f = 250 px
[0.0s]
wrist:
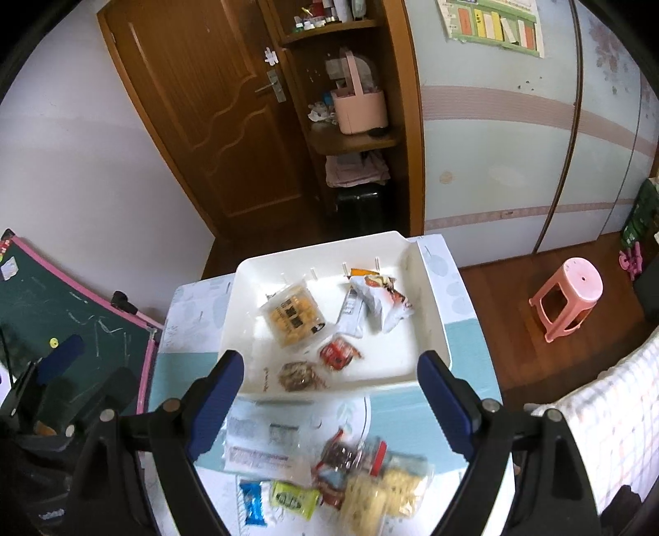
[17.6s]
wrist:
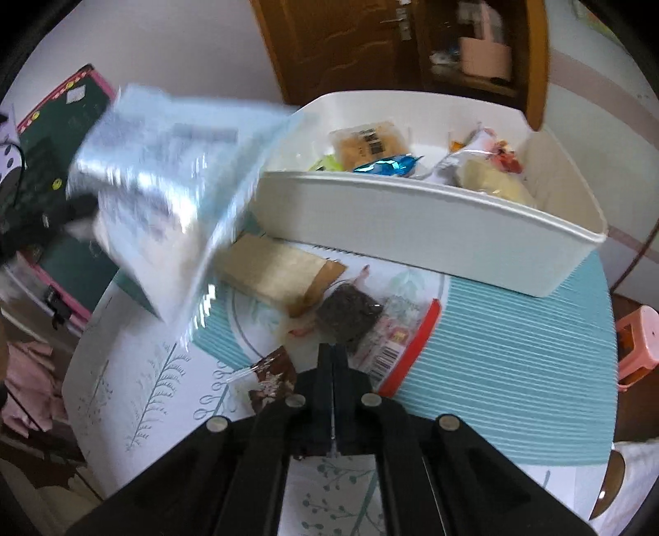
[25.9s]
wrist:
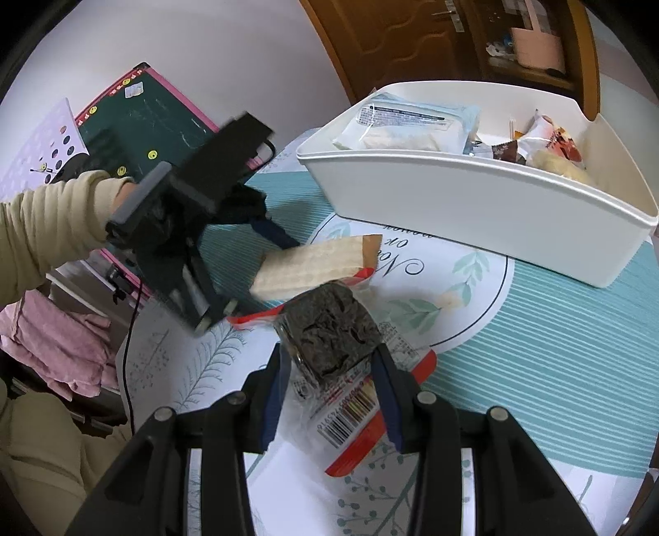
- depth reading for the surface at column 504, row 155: 0.156 metres
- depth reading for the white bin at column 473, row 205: 0.168 metres
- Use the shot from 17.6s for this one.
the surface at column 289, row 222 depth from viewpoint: 0.238 metres
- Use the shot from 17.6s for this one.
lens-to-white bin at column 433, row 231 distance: 0.174 metres
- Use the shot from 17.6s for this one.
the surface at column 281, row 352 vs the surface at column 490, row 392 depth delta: 0.048 metres
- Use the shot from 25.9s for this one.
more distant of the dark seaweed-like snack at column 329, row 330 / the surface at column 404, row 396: the dark seaweed-like snack at column 329, row 330
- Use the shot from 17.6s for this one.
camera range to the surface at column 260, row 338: 0.211 metres
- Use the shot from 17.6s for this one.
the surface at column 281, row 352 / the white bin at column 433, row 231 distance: 0.150 metres
